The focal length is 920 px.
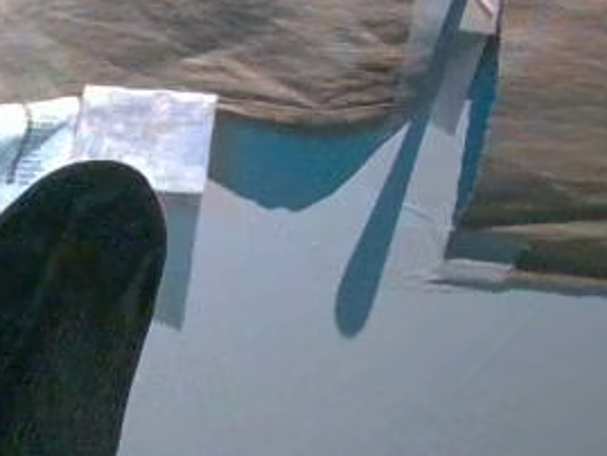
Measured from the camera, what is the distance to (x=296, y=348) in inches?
23.98

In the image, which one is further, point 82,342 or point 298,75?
point 298,75

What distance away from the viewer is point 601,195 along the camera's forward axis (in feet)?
1.767

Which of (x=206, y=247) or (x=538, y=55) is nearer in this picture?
(x=538, y=55)

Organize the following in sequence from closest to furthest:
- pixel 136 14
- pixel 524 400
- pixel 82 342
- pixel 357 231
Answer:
pixel 82 342 → pixel 136 14 → pixel 357 231 → pixel 524 400

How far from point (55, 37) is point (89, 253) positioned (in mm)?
415

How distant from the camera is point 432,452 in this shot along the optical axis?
0.657 meters

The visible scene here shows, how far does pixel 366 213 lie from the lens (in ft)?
1.841

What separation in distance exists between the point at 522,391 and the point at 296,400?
154mm

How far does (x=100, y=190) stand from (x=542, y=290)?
1.758ft

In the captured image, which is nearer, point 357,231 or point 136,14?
point 136,14

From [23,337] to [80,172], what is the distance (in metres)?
0.027

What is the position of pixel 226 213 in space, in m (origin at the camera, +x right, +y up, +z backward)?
(-0.045, 0.010, -0.558)

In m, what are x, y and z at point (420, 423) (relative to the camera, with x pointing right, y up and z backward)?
(0.082, -0.133, -0.644)

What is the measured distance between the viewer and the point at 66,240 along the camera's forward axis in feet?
0.261

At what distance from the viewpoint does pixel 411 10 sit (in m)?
0.480

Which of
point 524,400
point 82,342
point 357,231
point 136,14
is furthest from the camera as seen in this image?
point 524,400

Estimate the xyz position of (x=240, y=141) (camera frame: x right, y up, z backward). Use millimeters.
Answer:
(-36, 51, -533)

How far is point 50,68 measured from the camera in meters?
0.476

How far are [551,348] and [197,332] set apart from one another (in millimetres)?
235

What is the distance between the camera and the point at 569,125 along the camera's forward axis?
1.673ft

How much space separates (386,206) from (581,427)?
232 mm

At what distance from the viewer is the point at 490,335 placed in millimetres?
609
